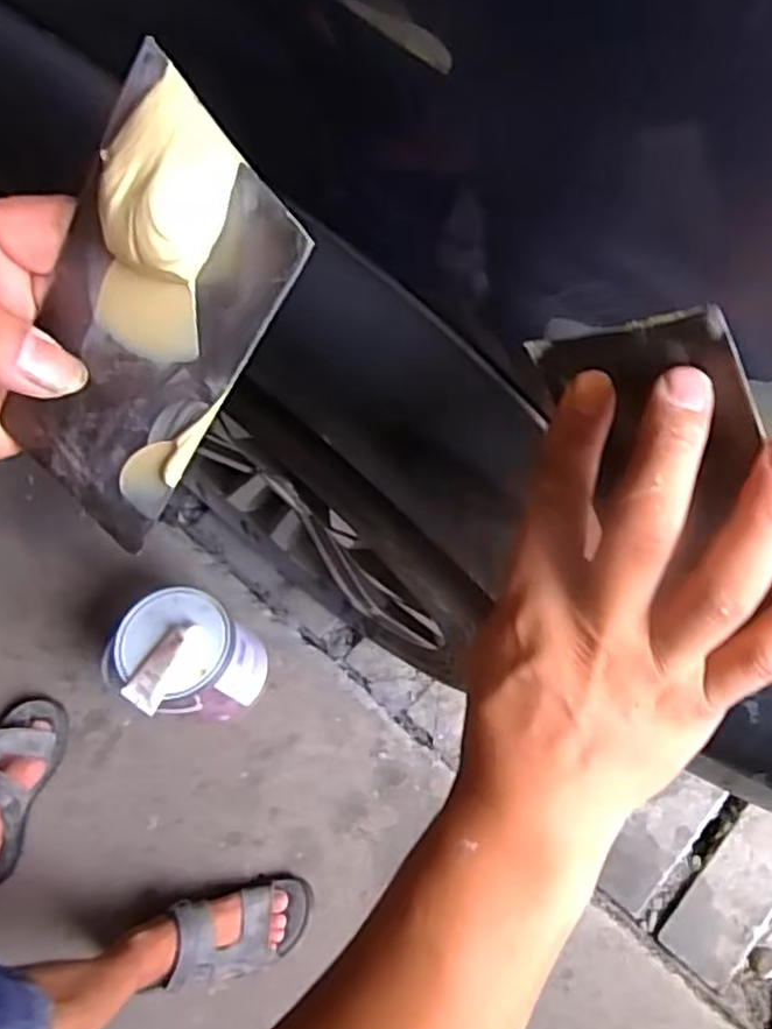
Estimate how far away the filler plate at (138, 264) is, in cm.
22.7
